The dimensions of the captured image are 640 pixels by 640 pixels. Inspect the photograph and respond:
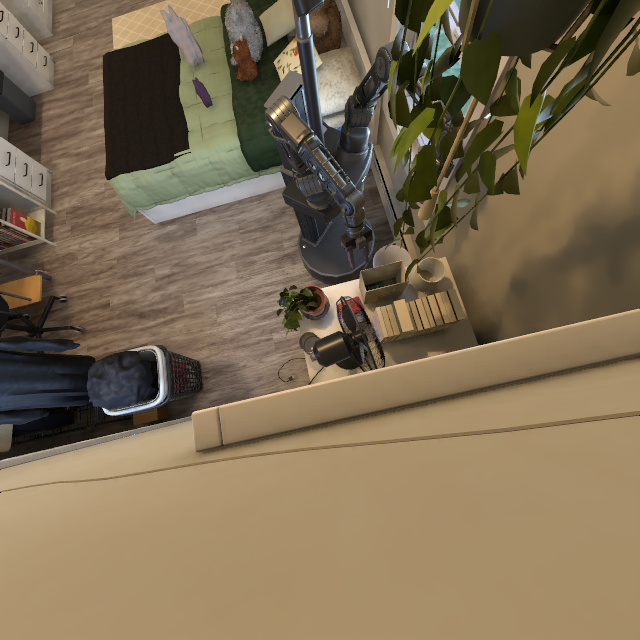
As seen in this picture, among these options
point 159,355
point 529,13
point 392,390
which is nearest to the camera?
point 392,390

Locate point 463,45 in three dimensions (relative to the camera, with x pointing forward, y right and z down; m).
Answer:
(0.308, 0.167, -0.319)

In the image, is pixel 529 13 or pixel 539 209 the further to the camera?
pixel 539 209

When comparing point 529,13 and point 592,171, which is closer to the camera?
point 529,13

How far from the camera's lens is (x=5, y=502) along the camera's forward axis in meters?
0.15

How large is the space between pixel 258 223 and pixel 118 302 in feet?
4.81

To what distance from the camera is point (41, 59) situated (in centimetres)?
303.8

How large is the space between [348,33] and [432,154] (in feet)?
8.52

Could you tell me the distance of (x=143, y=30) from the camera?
3.17m

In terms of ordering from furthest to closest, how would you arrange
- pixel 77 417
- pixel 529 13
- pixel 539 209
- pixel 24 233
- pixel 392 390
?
1. pixel 24 233
2. pixel 77 417
3. pixel 539 209
4. pixel 529 13
5. pixel 392 390

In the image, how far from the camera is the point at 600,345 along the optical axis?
0.15 metres

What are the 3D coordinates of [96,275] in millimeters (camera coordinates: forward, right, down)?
(2511, -2114, -421)

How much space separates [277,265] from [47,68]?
12.468ft

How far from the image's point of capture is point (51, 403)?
1.49 meters

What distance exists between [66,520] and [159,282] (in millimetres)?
2738

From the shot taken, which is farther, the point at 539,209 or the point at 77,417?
the point at 77,417

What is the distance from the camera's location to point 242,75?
2018 mm

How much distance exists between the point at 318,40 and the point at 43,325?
3259 mm

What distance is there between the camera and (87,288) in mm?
2492

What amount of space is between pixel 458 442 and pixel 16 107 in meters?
4.98

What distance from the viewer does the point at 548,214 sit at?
2.585ft

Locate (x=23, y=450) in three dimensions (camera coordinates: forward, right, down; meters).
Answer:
(2.222, -2.482, 1.092)

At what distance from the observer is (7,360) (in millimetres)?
1326
